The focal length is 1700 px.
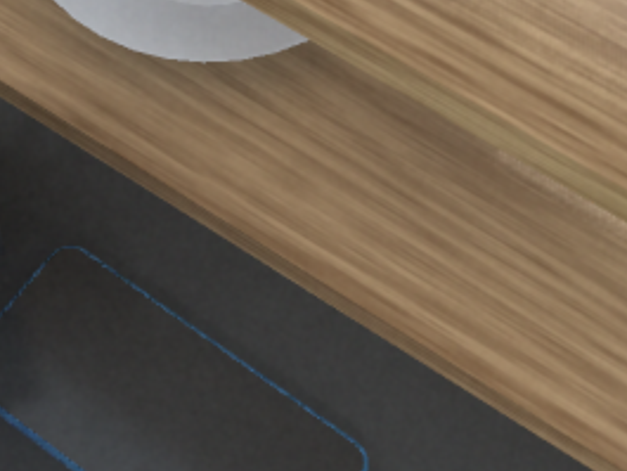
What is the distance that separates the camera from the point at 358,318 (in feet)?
2.345

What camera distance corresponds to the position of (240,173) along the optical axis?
0.725 m

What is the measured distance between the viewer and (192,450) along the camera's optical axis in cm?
68.2

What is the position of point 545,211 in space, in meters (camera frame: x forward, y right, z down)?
(0.725, 0.097, -0.010)

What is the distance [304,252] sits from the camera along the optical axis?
2.333 feet

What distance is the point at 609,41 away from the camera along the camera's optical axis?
534 mm

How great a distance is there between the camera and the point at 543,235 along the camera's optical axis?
2.364 feet

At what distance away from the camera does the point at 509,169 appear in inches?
28.85

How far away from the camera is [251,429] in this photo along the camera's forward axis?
688mm

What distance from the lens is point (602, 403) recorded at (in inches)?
27.20
